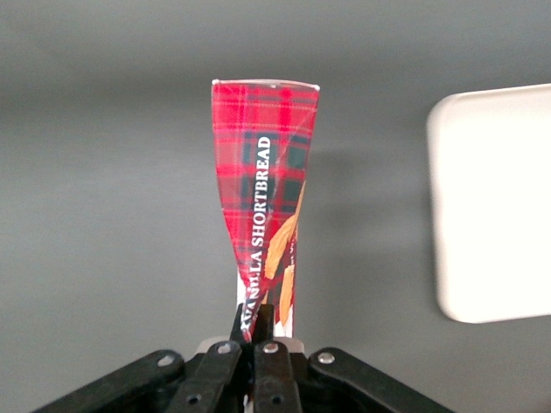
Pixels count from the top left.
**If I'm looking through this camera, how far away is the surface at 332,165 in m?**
0.379 meters

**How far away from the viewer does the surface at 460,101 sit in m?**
0.373 meters

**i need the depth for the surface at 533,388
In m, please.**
0.413 meters

